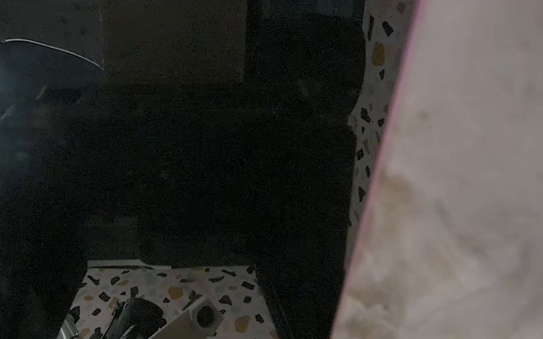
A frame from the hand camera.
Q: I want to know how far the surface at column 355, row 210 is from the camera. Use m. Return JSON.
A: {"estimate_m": 0.079}
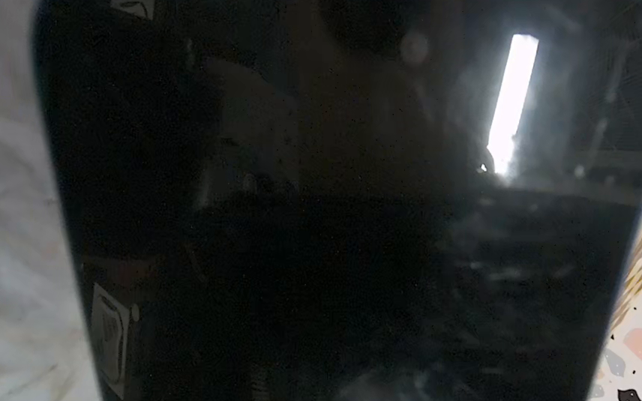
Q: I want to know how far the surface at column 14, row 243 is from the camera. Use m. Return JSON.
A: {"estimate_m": 0.111}
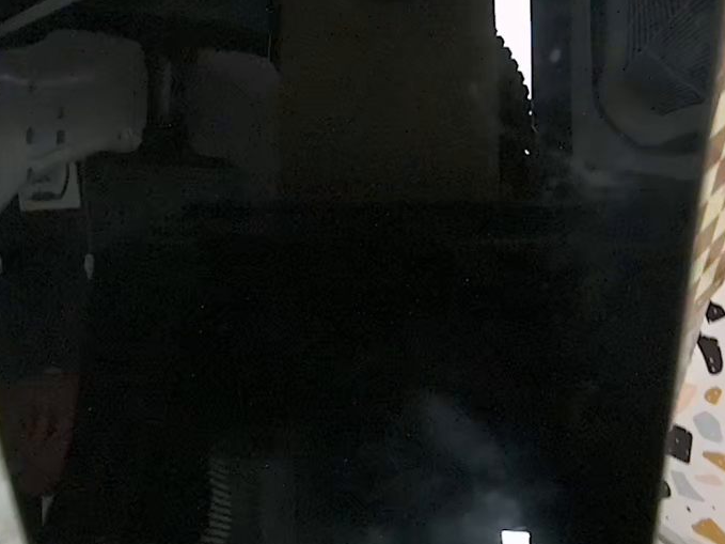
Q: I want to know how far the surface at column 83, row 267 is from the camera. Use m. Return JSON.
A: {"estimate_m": 0.066}
